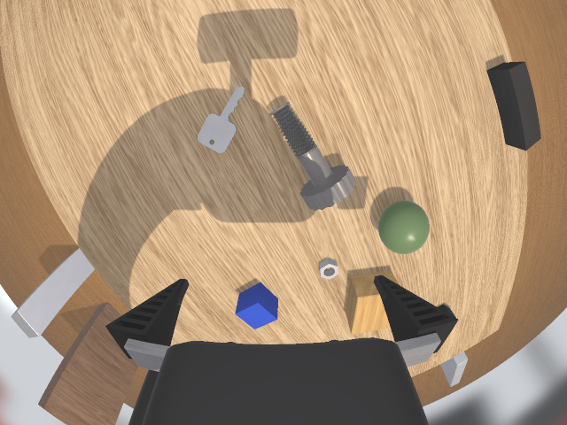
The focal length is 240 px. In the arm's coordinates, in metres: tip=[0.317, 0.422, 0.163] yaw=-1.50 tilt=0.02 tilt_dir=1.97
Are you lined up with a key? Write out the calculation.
Key: at (221, 126)
Spot straight below the gripper: (281, 225)
Offset right in the picture ≈ -0.042 m
Offset up in the picture ≈ 0.081 m
Picture right, in the arm's axes = (cos(yaw), sin(yaw)) = (cos(-1.50), sin(-1.50)) = (0.071, -0.997)
Picture up, in the arm's axes = (-sin(yaw), cos(yaw)) = (0.997, 0.071)
Move = offset right × picture right + offset up × picture up = -0.042 × (0.071, -0.997) + 0.081 × (0.997, 0.071) = (0.078, 0.048) m
Goal = tip + move = (0.317, 0.422) + (0.078, 0.048) = (0.395, 0.470) m
Distance to move = √(0.078² + 0.048²) = 0.092 m
Lined up (within 0.02 m)? 0.092 ≥ 0.02, so no
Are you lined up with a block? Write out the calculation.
Block: at (366, 304)
Spot straight below the gripper: (281, 225)
Offset right in the picture ≈ 0.075 m
Offset up in the picture ≈ -0.064 m
Picture right, in the arm's axes = (cos(yaw), sin(yaw)) = (cos(-1.50), sin(-1.50)) = (0.071, -0.997)
Picture up, in the arm's axes = (-sin(yaw), cos(yaw)) = (0.997, 0.071)
Move = offset right × picture right + offset up × picture up = 0.075 × (0.071, -0.997) + (-0.064) × (0.997, 0.071) = (-0.058, -0.079) m
Goal = tip + move = (0.317, 0.422) + (-0.058, -0.079) = (0.259, 0.343) m
Distance to move = √((-0.058)² + (-0.079)²) = 0.098 m
Lined up (within 0.02 m)? 0.098 ≥ 0.02, so no
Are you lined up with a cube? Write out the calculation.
Cube: at (257, 306)
Spot straight below the gripper: (281, 225)
Offset right in the picture ≈ -0.022 m
Offset up in the picture ≈ -0.067 m
Picture right, in the arm's axes = (cos(yaw), sin(yaw)) = (cos(-1.50), sin(-1.50)) = (0.071, -0.997)
Picture up, in the arm's axes = (-sin(yaw), cos(yaw)) = (0.997, 0.071)
Move = offset right × picture right + offset up × picture up = -0.022 × (0.071, -0.997) + (-0.067) × (0.997, 0.071) = (-0.068, 0.017) m
Goal = tip + move = (0.317, 0.422) + (-0.068, 0.017) = (0.249, 0.439) m
Distance to move = √((-0.068)² + 0.017²) = 0.070 m
Lined up (within 0.02 m)? 0.070 ≥ 0.02, so no
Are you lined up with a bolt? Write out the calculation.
Bolt: at (314, 164)
Spot straight below the gripper: (281, 225)
Offset right in the picture ≈ 0.022 m
Offset up in the picture ≈ 0.057 m
Picture right, in the arm's axes = (cos(yaw), sin(yaw)) = (cos(-1.50), sin(-1.50)) = (0.071, -0.997)
Picture up, in the arm's axes = (-sin(yaw), cos(yaw)) = (0.997, 0.071)
Move = offset right × picture right + offset up × picture up = 0.022 × (0.071, -0.997) + 0.057 × (0.997, 0.071) = (0.058, -0.018) m
Goal = tip + move = (0.317, 0.422) + (0.058, -0.018) = (0.375, 0.404) m
Distance to move = √(0.058² + (-0.018)²) = 0.061 m
Lined up (within 0.02 m)? 0.061 ≥ 0.02, so no
